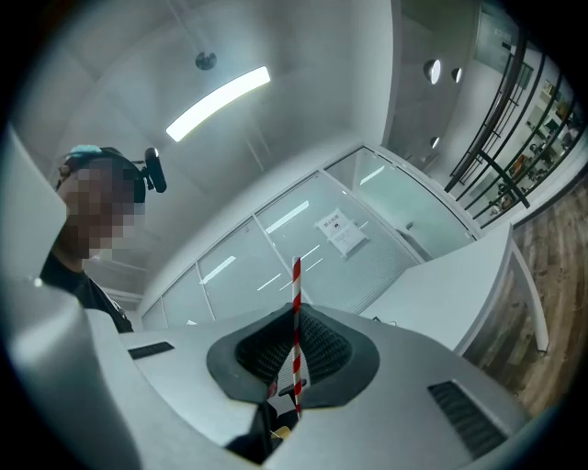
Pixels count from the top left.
Which of the spot at (277, 248) and the spot at (316, 124) is at the greater distance from the camera?

The spot at (316, 124).

Is the spot at (168, 225) more than 1 metre from where the picture was taken? (yes/no)

Yes.

For this image, determine the depth of the spot at (174, 173).

Approx. 1.64 metres.

